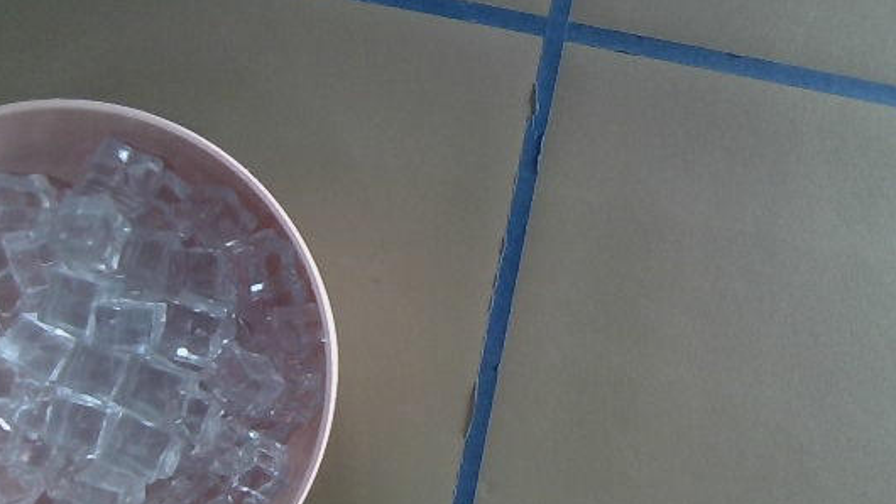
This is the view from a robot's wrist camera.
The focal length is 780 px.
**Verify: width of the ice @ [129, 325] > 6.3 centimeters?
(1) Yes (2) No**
(2)

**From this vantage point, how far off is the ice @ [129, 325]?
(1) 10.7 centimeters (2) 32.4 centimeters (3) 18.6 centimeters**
(2)

